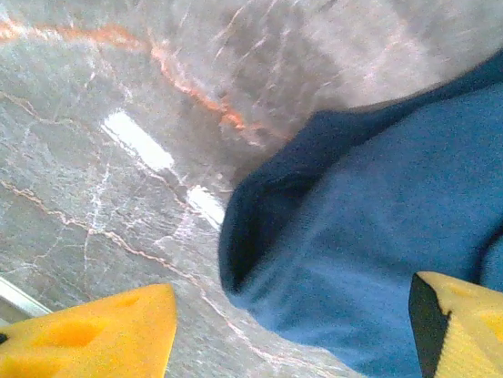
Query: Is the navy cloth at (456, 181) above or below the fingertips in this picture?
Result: Above
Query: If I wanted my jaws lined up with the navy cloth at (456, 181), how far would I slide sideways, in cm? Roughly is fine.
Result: Right: 7 cm
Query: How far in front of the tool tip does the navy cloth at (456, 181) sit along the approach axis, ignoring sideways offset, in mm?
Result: 57 mm
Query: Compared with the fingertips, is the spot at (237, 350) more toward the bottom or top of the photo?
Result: Bottom
